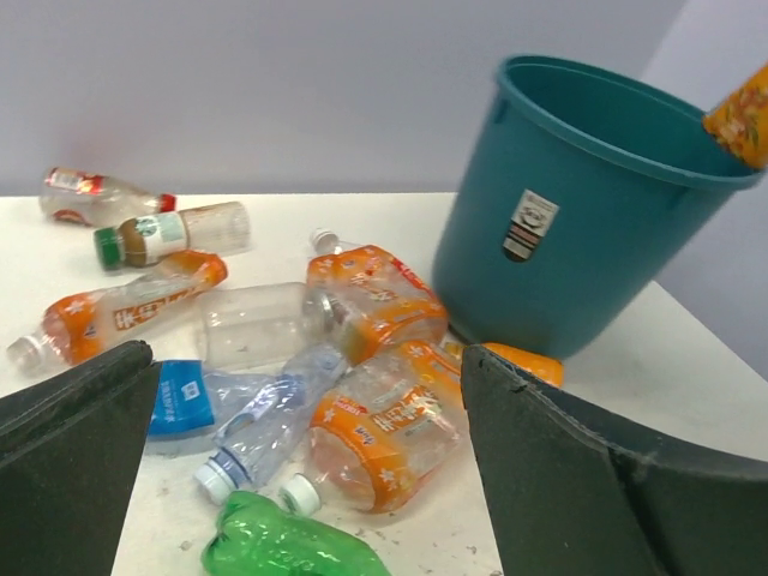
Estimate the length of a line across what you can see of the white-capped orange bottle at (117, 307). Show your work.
Actual span ≈ 20.9 cm
Opposite edges: (12, 360), (218, 257)
Apparent span = √((218 − 12)² + (360 − 257)²) = 230 px
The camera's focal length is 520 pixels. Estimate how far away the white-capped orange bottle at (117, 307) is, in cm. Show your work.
Distance from the camera = focal length × actual span / apparent span = 520 × 20.9 / 230 = 47.3 cm
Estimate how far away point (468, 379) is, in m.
0.142
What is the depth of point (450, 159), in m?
0.826
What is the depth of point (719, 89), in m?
0.732
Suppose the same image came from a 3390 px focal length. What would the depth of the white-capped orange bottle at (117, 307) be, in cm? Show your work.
Distance from the camera = focal length × actual span / apparent span = 3390 × 20.9 / 230 = 308.0 cm
